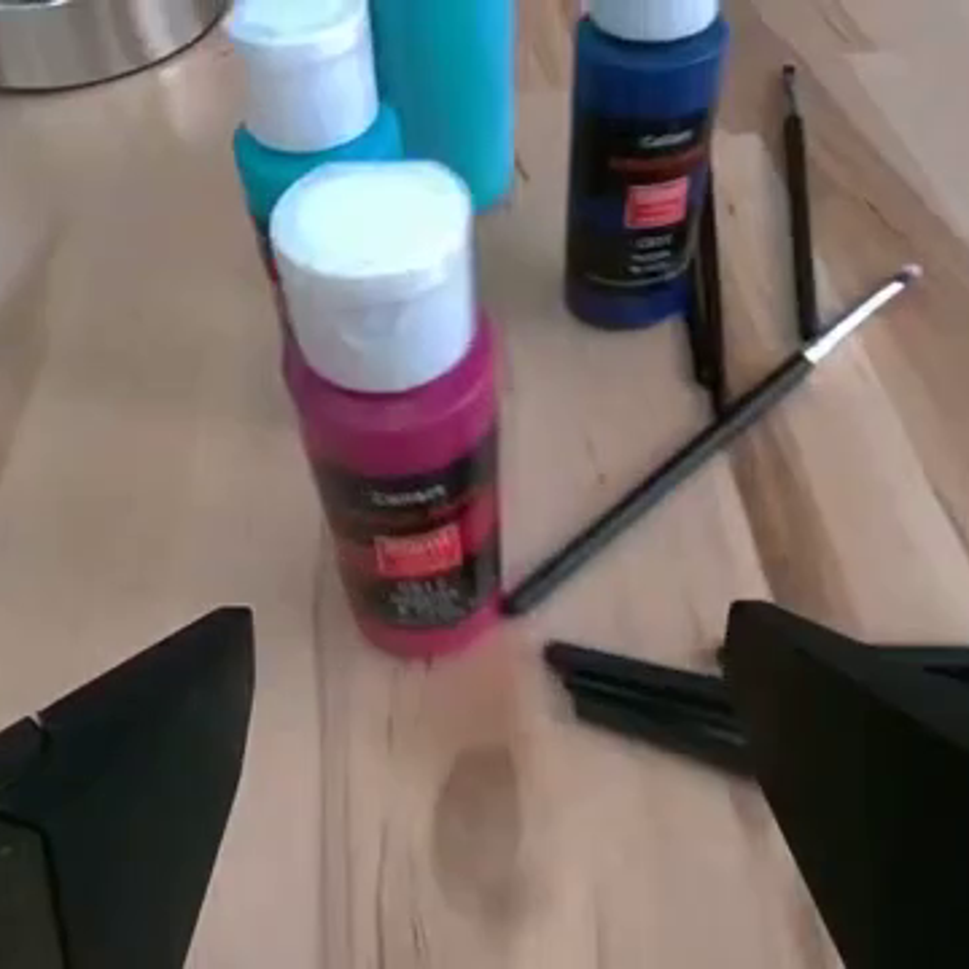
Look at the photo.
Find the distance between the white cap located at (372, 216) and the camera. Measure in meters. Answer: 0.115 m
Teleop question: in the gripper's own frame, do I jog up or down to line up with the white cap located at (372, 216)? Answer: Up
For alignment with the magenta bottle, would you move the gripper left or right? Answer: Left
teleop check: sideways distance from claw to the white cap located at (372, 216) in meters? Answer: 0.017 m left
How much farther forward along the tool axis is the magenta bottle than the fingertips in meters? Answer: 0.023 m
